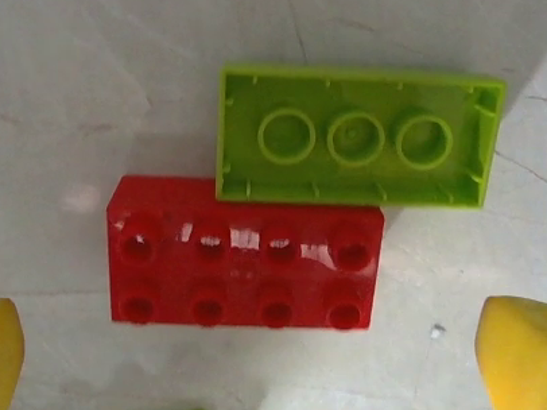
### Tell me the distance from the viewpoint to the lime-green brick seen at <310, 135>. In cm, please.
Approximately 12.0 centimetres.

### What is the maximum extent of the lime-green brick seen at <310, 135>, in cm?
Somewhere around 6.3 centimetres.

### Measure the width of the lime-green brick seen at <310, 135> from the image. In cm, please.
I'd estimate 3.1 centimetres.

